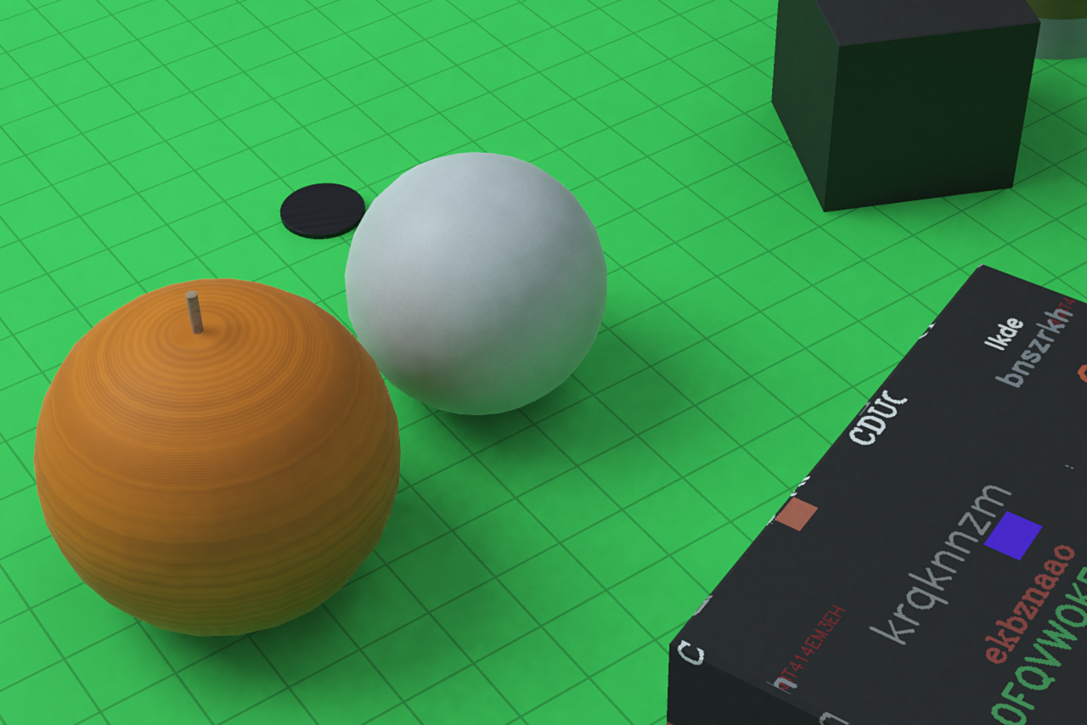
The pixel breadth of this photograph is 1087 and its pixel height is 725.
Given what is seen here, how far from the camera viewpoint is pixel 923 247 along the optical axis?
57.2 centimetres

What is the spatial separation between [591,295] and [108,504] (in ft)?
0.44

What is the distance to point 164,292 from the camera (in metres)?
0.45

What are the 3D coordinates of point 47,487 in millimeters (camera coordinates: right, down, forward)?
(-108, 27, 438)

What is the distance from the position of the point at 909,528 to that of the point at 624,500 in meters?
0.24

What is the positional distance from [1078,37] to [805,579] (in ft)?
1.39

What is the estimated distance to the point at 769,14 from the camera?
0.67 m

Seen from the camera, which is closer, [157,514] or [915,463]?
[915,463]

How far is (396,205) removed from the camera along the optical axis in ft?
1.61

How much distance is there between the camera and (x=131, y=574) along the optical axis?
0.43 meters

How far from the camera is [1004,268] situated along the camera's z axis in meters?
0.56

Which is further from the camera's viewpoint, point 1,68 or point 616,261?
point 1,68

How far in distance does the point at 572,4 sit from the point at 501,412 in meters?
0.21

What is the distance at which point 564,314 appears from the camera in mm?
488

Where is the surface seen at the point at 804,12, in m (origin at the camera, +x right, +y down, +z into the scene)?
(0.075, -0.100, 0.575)

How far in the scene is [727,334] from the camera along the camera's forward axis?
54.5cm

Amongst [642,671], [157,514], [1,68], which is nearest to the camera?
[157,514]
